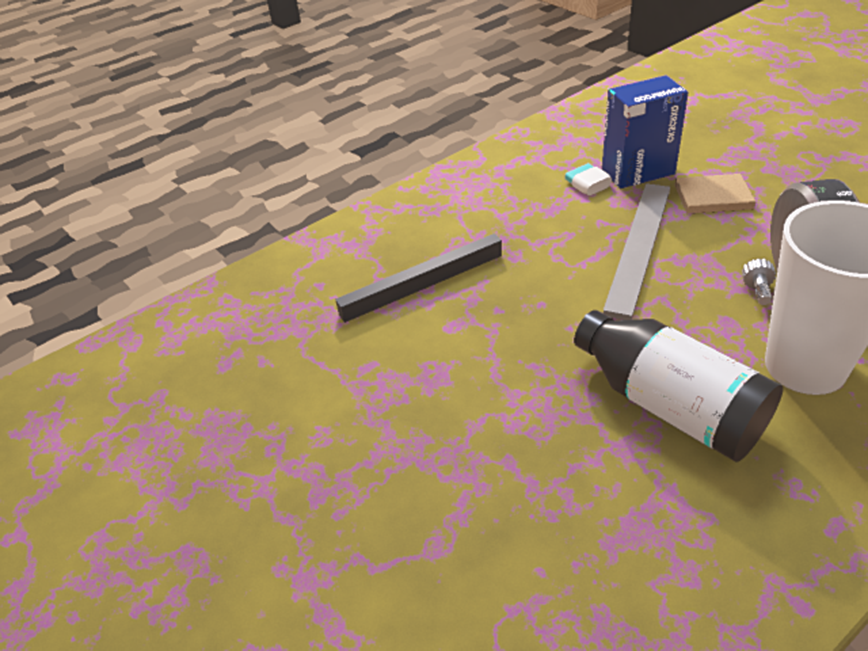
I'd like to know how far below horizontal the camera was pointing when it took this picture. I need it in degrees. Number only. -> 43
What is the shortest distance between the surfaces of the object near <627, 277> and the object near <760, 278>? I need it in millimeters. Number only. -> 72
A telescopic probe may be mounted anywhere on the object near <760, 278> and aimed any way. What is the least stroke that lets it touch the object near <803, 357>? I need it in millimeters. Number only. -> 29
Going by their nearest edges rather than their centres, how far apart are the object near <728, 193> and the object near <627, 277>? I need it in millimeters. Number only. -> 7
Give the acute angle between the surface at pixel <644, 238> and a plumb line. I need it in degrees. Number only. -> 90
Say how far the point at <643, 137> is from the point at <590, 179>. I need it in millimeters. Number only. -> 59
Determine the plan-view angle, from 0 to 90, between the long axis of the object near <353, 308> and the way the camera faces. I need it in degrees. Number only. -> 65
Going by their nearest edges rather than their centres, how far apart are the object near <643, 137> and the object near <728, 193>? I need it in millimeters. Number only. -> 16
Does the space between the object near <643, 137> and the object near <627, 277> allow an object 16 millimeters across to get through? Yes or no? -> No.
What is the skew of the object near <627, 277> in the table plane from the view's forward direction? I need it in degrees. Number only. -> 25
